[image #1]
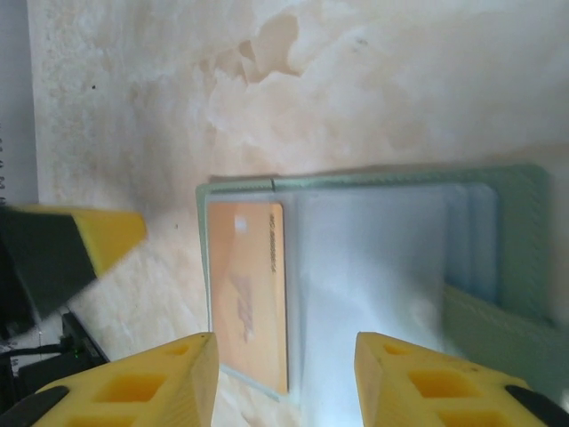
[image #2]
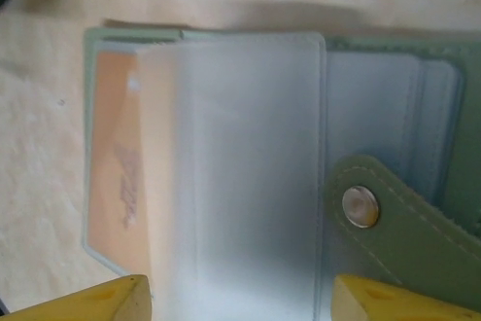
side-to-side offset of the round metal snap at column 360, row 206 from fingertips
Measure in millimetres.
Right: 28mm
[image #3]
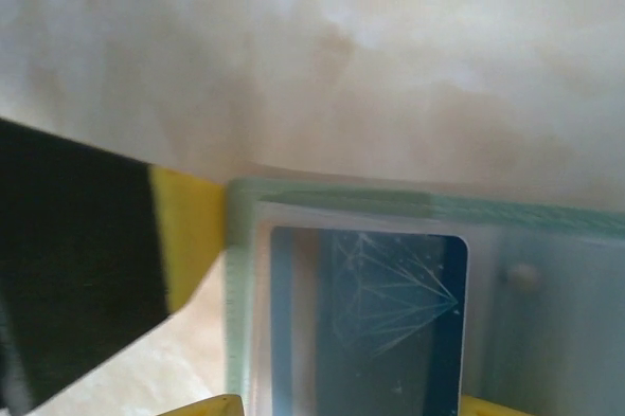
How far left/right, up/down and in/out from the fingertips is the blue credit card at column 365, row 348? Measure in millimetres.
Right: 6mm, up: 7mm, forward: 14mm
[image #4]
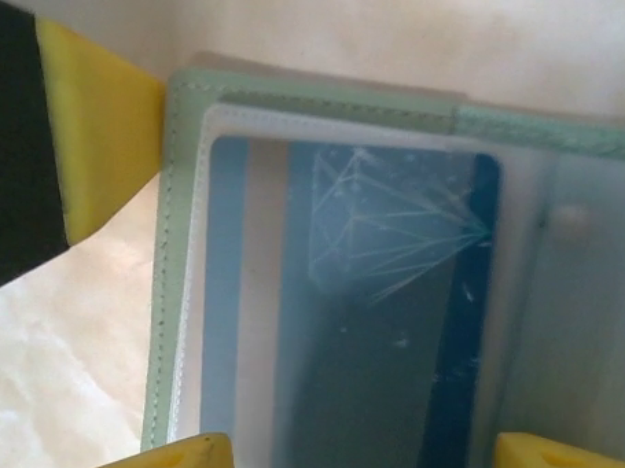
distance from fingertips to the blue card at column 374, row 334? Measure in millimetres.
23mm
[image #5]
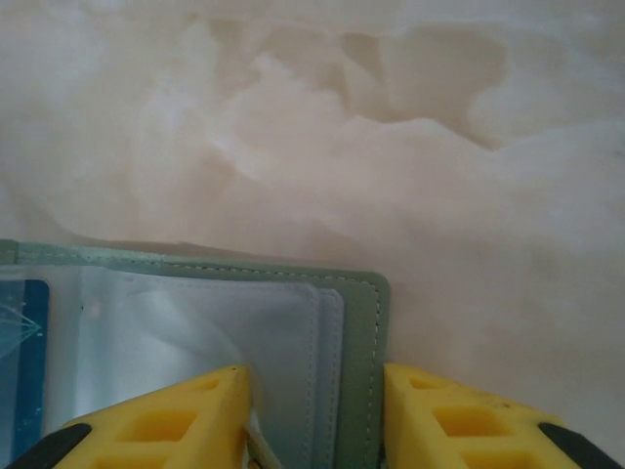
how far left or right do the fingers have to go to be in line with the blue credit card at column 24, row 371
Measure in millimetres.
Left: 78mm
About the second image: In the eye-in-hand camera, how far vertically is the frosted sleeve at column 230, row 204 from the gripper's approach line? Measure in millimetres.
Up: 6mm
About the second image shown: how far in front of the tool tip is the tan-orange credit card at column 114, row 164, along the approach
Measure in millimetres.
76mm
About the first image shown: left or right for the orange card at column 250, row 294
Left
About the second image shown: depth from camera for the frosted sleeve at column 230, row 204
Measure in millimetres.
118mm
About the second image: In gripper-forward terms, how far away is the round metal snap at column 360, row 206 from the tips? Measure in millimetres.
6mm
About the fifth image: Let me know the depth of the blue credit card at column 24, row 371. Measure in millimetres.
102mm
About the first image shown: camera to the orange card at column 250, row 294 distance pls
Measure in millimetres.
169mm
